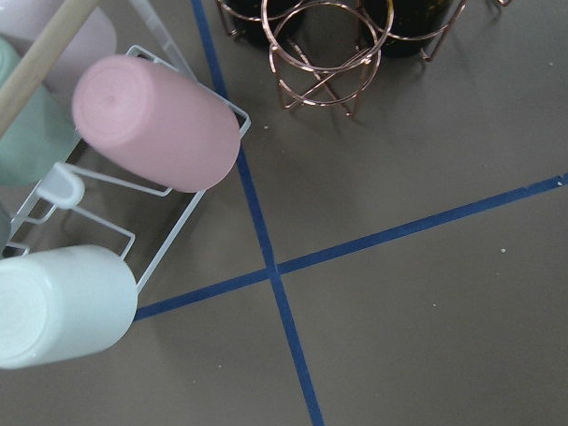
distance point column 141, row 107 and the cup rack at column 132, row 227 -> 6.9 inches
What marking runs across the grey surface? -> Crossing dark blue lines
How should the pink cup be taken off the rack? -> Grip its sides gently and pull it straight off the rack
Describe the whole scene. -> A white wire rack holding pastel-coloured cups stands on the left of a grey surface. A copper-coloured wire rack with round rings and some dark items is at the top. The rest of the surface is mostly empty.
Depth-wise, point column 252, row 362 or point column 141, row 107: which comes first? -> Point column 141, row 107
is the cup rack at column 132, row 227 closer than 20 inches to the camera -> Yes
